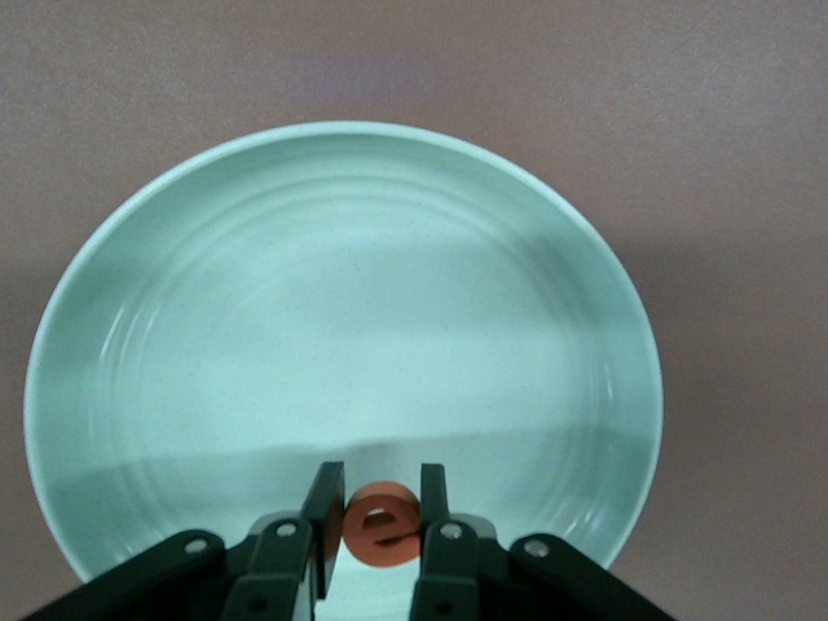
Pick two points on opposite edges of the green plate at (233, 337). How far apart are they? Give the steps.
Actual size ~ 18.4 cm
Opposite edges: (31, 355), (654, 340)
Size in the image = sqrt((654 - 31)**2 + (355 - 340)**2) = 623 px
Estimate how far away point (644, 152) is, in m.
0.17
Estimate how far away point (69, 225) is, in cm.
15.9
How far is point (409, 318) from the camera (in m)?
0.17
